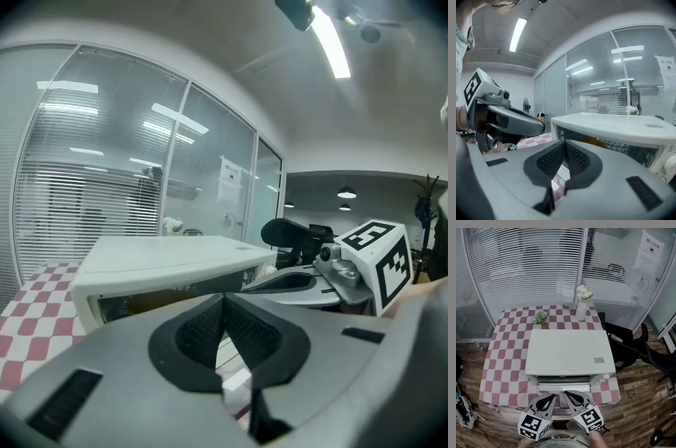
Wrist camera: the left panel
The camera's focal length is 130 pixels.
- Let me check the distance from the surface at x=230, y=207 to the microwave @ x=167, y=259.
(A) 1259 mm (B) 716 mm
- A
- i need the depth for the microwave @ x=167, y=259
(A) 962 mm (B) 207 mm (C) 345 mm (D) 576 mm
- B
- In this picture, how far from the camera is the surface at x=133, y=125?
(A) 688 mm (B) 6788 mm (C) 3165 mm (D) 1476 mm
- A
